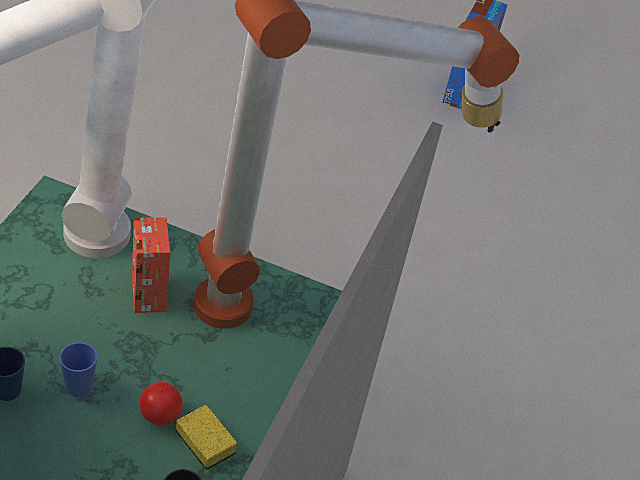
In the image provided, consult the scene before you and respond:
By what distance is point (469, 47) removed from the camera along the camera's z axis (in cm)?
207.0

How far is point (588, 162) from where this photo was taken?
384.4 centimetres

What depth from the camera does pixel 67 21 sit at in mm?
1967

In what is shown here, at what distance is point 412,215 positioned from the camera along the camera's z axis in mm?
2142

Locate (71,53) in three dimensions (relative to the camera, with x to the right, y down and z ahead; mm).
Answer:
(-834, -626, 3868)

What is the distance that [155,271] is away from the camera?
7.339 ft

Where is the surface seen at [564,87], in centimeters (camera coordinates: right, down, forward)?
(87.5, -54.5, 412.1)

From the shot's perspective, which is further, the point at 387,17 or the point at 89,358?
the point at 89,358

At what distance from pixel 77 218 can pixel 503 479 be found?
1288mm

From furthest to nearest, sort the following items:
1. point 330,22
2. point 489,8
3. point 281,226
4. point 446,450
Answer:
1. point 489,8
2. point 281,226
3. point 446,450
4. point 330,22

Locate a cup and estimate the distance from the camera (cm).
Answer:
[78,367], 216.9 cm

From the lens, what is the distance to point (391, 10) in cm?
431.1

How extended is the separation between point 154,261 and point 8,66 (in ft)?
5.96

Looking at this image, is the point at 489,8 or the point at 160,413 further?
the point at 489,8

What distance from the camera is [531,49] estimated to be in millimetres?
4259

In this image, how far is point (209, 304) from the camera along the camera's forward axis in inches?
91.09

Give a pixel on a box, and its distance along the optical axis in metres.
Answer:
[150,264], 2.220 metres

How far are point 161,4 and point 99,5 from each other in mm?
2226

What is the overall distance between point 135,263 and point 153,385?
260 millimetres
